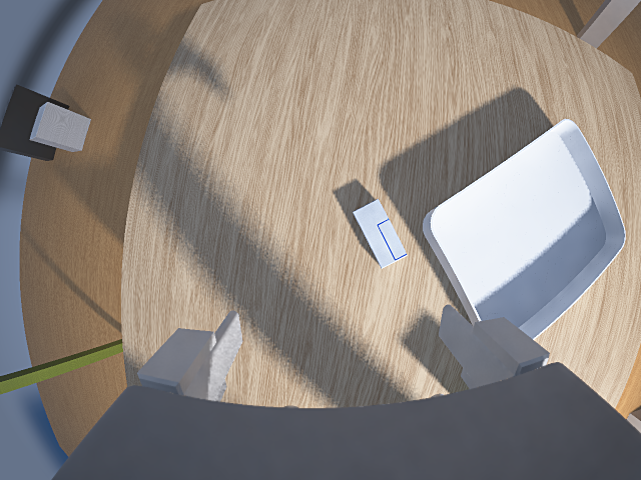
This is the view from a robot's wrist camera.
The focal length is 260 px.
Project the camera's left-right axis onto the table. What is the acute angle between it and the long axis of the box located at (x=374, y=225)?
63°
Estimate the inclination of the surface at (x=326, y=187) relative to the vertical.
90°
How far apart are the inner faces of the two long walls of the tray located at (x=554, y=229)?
7 inches
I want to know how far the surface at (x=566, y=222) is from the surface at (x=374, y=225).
11 inches
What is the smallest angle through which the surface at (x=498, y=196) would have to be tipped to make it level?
0°
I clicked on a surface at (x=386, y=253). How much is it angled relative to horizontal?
0°
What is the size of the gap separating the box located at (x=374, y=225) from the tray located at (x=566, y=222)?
1 inch
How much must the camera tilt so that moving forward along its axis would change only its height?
11°
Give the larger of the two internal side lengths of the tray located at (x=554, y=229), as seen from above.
10 inches
